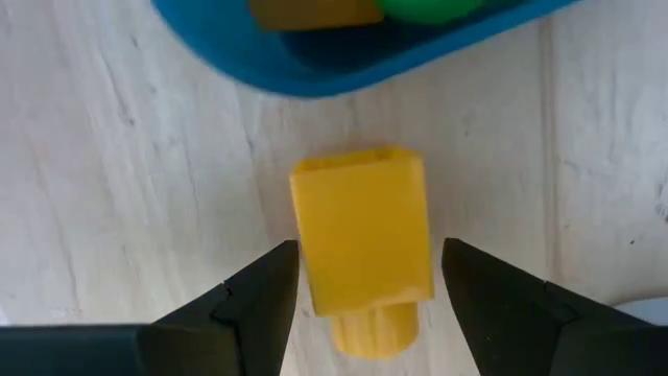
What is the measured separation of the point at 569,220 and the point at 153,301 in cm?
14.0

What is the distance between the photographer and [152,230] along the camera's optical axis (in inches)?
4.23

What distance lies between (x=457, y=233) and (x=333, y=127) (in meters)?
0.053

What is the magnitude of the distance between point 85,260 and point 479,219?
0.129 m

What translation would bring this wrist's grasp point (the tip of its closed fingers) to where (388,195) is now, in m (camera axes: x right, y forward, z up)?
(0.004, -0.021, 0.018)

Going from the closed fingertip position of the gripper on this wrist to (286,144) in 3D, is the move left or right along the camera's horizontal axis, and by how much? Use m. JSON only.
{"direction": "left", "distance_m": 0.025}

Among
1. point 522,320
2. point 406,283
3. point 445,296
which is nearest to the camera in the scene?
point 522,320

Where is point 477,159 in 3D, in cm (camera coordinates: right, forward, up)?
(4.4, 10.6, 1.0)

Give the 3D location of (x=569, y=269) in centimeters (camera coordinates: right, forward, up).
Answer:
(7.9, 11.3, -2.7)

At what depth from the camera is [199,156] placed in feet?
0.339

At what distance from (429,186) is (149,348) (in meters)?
0.088

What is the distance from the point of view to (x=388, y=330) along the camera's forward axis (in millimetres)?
97

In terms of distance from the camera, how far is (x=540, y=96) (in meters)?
0.102

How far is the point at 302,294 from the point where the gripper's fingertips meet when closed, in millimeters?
26

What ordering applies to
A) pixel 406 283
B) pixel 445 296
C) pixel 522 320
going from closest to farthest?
pixel 522 320 → pixel 406 283 → pixel 445 296

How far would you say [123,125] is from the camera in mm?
101

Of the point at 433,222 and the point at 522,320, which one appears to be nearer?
the point at 522,320

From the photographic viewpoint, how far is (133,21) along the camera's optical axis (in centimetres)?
9.6

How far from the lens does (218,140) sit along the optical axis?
10.3cm

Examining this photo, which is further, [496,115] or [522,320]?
[496,115]

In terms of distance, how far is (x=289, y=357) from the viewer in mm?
117

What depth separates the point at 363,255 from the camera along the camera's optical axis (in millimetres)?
91

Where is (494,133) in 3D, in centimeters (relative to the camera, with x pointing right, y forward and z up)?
(4.9, 10.4, 1.8)

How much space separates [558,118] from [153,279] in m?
0.139

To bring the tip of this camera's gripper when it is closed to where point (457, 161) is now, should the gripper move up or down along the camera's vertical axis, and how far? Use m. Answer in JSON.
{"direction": "up", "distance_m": 0.028}

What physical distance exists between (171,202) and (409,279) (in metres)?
0.076
